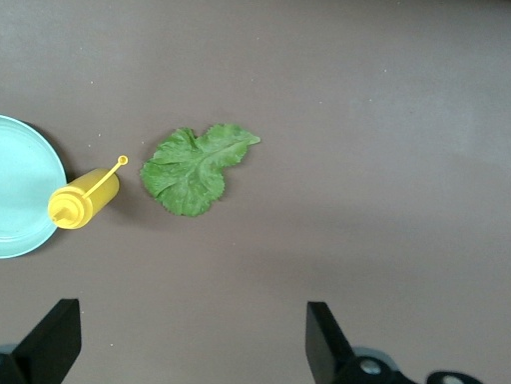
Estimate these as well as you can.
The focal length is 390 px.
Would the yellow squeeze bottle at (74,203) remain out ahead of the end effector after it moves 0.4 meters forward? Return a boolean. False
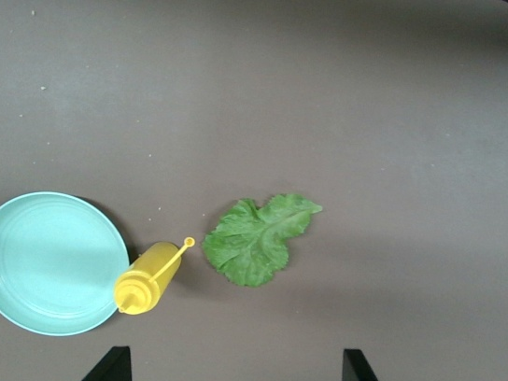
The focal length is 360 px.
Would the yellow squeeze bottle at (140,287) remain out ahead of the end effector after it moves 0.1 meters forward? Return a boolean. True
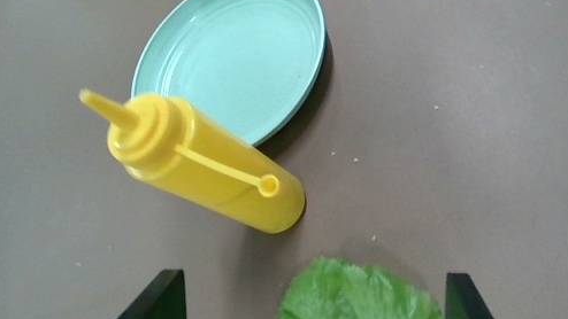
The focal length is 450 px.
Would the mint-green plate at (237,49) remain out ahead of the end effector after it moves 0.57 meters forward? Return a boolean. False
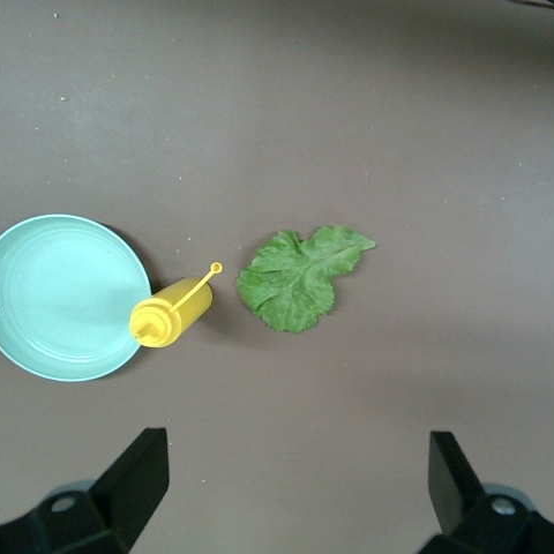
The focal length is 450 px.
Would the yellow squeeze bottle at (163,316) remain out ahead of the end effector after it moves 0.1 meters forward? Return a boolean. True
